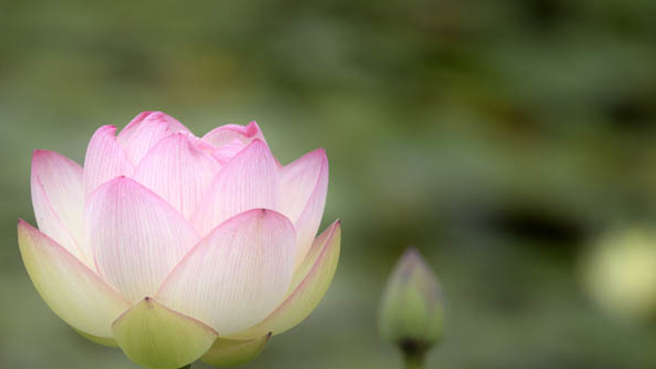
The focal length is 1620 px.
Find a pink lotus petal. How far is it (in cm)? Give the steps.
Pixel: (235, 272)
Edges: (181, 312), (292, 227)
Size in pixels = √((292 - 181)² + (312 - 227)²) = 140 px
True size ≈ 6.7 cm
Distance = focal length × true size / size in pixels = 1620 × 6.7 / 140 = 77.5 cm
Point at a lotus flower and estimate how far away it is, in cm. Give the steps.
Pixel: (179, 240)
Edges: (19, 231), (339, 249)
Size in pixels = √((339 - 19)² + (249 - 231)²) = 321 px
True size ≈ 15.5 cm
Distance = focal length × true size / size in pixels = 1620 × 15.5 / 321 = 78.2 cm
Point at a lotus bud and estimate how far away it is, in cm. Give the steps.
Pixel: (411, 305)
Edges: (411, 352), (413, 247)
Size in pixels = √((413 - 411)² + (352 - 247)²) = 105 px
True size ≈ 6.1 cm
Distance = focal length × true size / size in pixels = 1620 × 6.1 / 105 = 94.1 cm
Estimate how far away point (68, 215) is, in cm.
83.8
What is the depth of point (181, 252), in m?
0.778
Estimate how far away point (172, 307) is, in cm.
78.1
